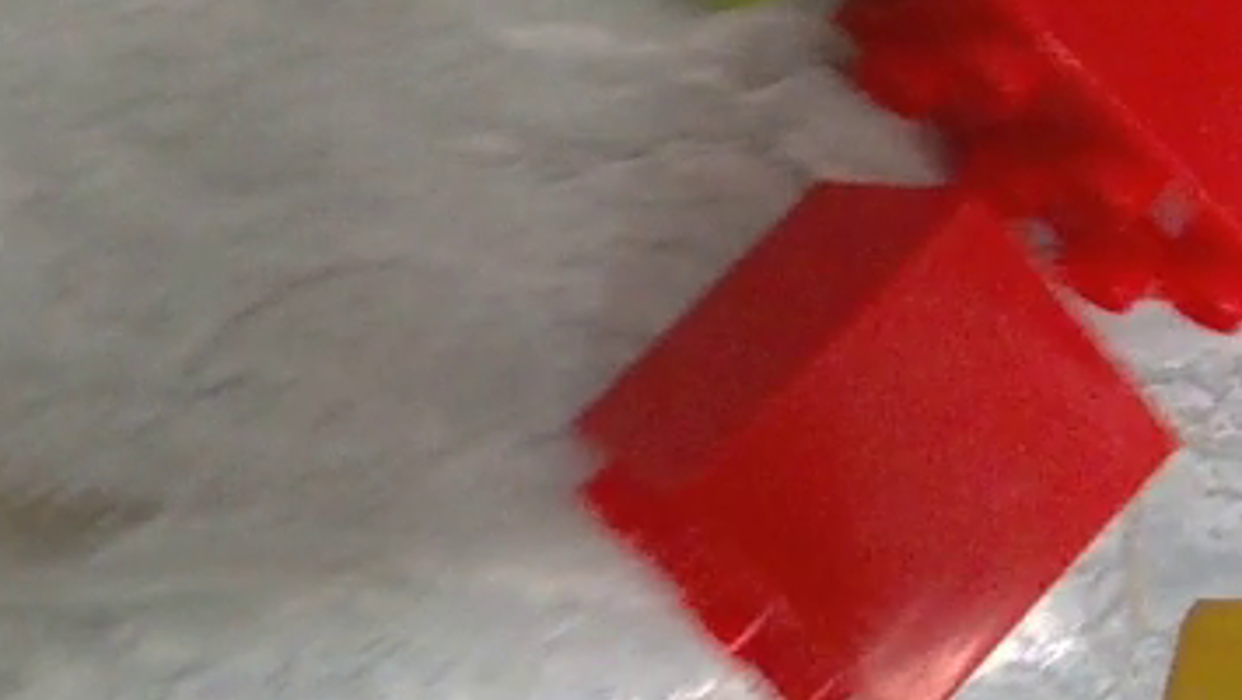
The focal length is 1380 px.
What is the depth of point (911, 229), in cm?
12.2
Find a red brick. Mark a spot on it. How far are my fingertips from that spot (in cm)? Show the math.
Where the fingertips would meet: pixel (543, 679), depth ≈ 9.3 cm
Red brick: pixel (876, 446), depth ≈ 11.6 cm
Forward = object depth − fingertip depth = 11.6 − 9.3 = 2.3 cm
Right of the fingertips ≈ 2.9 cm
Down from the fingertips ≈ -1.1 cm
Distance = √(forward² + right² + down²) = √(2.3² + 2.9² + (-1.1)²) = 3.9 cm
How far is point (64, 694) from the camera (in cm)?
13.1
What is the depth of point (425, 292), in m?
0.139
